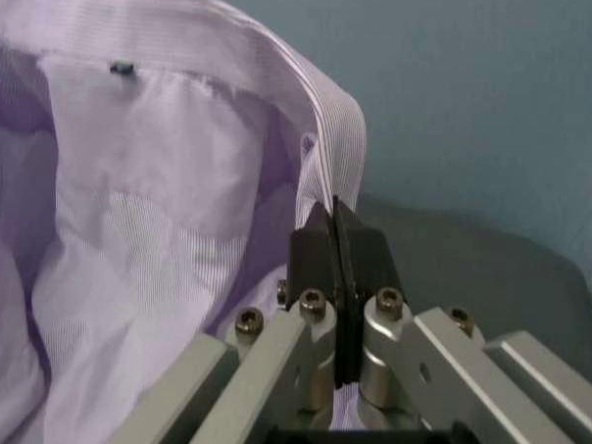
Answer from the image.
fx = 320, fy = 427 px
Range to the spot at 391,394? roughly 3.7 inches
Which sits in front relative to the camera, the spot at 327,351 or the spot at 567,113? the spot at 327,351
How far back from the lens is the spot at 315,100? roughly 5.7 inches
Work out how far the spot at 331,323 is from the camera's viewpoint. roughly 3.5 inches
